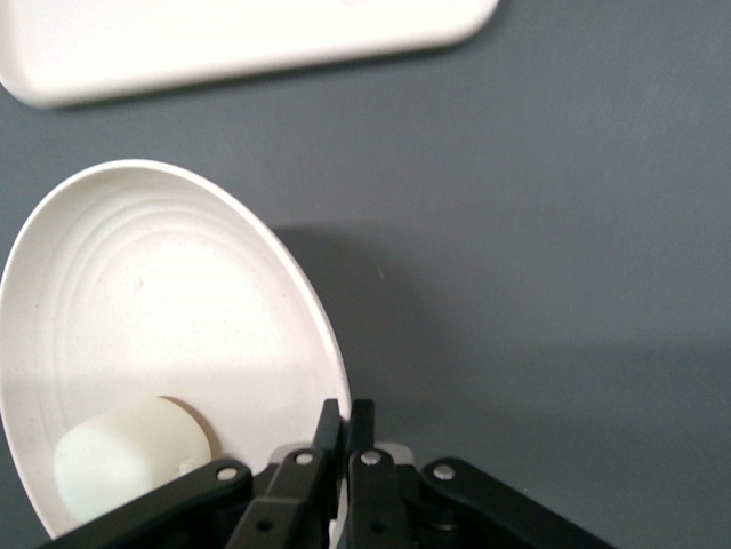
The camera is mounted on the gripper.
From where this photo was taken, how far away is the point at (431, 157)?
25.8 cm
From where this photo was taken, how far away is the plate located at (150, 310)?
20.7 cm
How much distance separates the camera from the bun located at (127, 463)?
18.4 cm
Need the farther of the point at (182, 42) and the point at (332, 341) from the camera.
the point at (182, 42)
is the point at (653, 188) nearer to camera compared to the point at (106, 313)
no
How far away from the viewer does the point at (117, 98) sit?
27.9 cm
